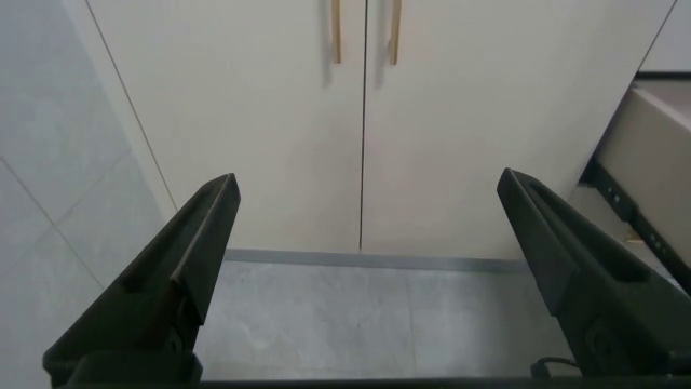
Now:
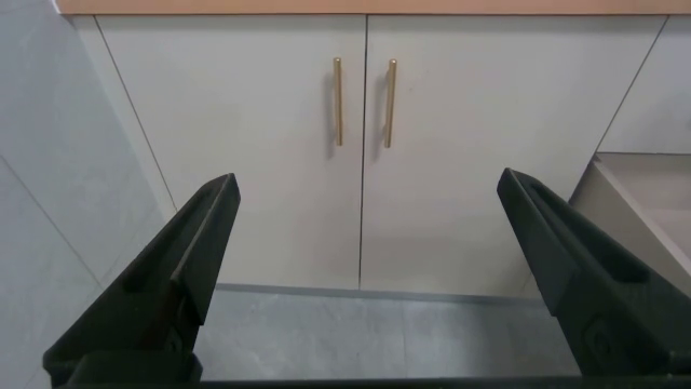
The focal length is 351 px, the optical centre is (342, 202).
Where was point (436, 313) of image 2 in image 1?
[445, 283]
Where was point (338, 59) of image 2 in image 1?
out of view
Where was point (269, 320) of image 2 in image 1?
[261, 289]
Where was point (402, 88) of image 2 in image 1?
out of view
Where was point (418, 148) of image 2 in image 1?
[428, 70]
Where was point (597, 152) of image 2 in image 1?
[638, 76]
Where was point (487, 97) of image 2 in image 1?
[511, 0]
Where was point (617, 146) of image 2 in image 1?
[661, 65]
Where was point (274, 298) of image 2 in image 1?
[267, 267]
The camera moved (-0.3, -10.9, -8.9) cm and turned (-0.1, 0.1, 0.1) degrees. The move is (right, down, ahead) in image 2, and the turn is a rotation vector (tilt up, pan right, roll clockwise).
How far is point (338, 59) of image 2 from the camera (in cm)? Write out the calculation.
Match in image 1: out of view, so can't triangulate
Depth by eye ≈ 50.6 cm
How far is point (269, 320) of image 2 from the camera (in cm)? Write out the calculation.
Match in image 1: (261, 289)
Lens distortion: small
Without the rotation = (261, 289) rotated by (0.1, -0.1, -0.1) degrees = (261, 289)
Shift in y = 289 - 320 = -31 px
Pixels from centre = 289 - 202 = 87 px
Depth = (focal length · move down - pixels from centre · move ahead) / shift = (351 · (-10.9) - 87 · (-8.9)) / (-31) = (-3825.9 - (-774.3)) / (-31) = -3051.6 / (-31) = 98.4 cm
